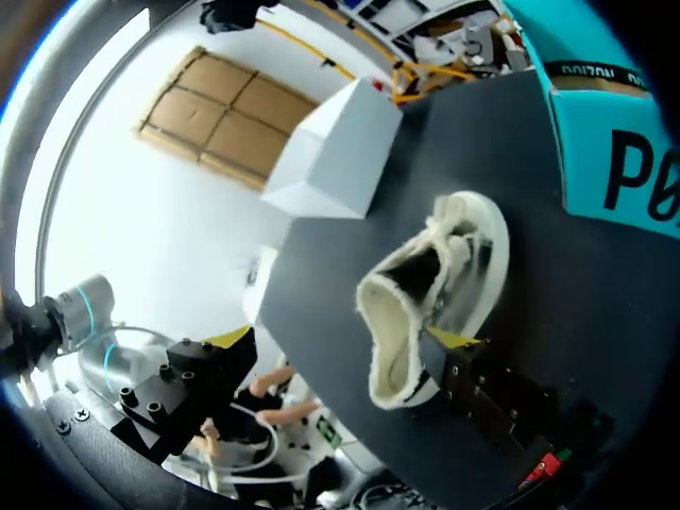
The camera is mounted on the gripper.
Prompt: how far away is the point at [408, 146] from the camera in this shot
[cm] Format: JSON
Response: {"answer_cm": 40.5}

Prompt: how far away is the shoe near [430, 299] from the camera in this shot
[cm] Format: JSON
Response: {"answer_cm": 16.0}

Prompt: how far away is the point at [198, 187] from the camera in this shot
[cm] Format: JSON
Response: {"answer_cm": 122.1}

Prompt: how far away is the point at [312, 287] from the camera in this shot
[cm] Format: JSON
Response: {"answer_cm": 50.6}

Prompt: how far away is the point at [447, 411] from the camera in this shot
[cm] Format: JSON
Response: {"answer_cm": 18.2}

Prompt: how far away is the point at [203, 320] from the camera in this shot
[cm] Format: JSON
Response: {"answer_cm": 133.0}

